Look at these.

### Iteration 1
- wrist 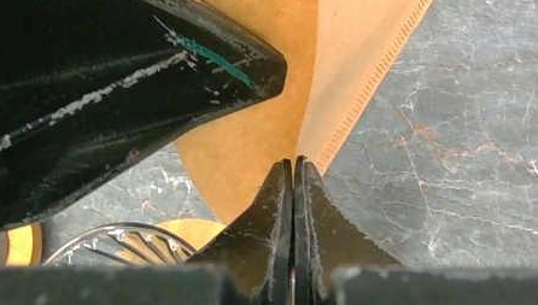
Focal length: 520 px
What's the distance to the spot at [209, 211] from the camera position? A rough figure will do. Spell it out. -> Forty centimetres

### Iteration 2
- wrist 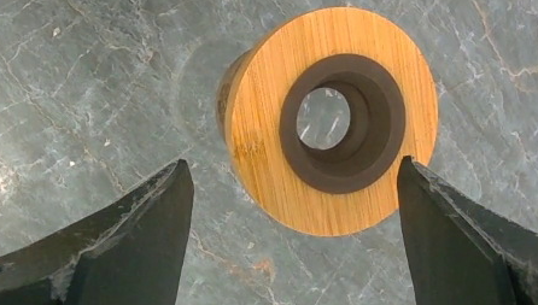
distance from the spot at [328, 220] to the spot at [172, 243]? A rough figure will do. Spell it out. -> Eleven centimetres
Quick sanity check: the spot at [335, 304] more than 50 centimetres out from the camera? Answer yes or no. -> No
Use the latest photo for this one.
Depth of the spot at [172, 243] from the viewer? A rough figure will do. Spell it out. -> Thirteen centimetres

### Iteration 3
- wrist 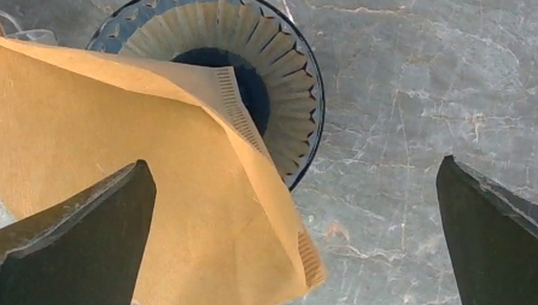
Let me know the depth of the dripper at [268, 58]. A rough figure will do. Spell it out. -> Twenty-two centimetres
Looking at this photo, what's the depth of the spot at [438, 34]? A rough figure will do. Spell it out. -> Forty centimetres
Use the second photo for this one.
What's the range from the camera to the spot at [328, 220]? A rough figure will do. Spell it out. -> Twenty-three centimetres
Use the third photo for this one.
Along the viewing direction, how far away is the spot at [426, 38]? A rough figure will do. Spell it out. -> Forty centimetres
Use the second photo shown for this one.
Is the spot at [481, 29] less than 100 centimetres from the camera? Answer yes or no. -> Yes
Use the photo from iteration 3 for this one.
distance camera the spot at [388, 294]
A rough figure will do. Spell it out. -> Forty-one centimetres
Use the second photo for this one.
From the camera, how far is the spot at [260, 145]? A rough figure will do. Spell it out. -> Twenty-one centimetres
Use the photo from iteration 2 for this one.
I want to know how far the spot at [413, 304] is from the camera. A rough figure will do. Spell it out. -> Forty-four centimetres
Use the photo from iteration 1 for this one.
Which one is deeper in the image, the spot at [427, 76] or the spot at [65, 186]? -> The spot at [427, 76]
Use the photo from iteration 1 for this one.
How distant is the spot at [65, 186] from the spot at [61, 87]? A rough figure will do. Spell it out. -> Two centimetres
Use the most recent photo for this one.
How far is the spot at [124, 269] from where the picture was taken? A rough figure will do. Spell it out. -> Thirteen centimetres
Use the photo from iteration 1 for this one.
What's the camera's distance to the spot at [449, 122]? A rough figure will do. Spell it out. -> Thirty-seven centimetres
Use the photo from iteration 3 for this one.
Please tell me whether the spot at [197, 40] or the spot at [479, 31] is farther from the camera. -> The spot at [479, 31]
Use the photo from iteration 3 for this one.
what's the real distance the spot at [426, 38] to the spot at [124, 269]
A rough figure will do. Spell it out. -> Thirty-four centimetres
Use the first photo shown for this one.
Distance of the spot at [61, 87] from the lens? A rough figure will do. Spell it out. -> Eleven centimetres
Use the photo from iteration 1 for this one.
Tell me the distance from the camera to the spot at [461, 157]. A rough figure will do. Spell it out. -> Thirty-six centimetres
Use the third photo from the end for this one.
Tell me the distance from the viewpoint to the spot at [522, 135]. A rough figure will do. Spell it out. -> Thirty-five centimetres
